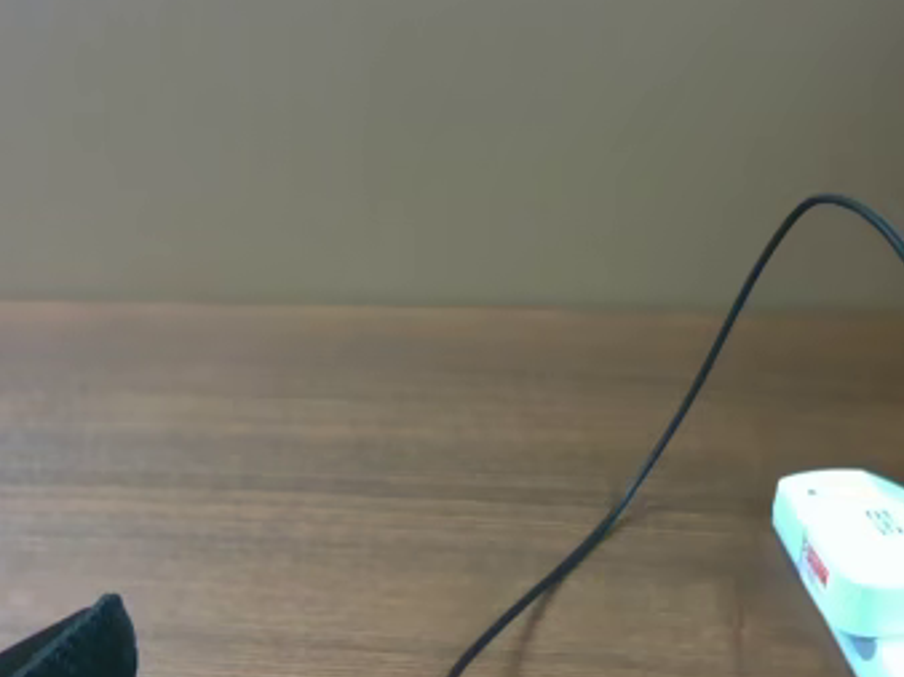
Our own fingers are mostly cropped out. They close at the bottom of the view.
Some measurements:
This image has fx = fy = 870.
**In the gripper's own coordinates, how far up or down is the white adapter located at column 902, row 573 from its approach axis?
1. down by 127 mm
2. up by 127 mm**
1

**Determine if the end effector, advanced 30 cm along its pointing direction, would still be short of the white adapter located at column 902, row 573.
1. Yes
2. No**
2

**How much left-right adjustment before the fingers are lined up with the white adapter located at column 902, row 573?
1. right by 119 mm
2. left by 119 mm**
1

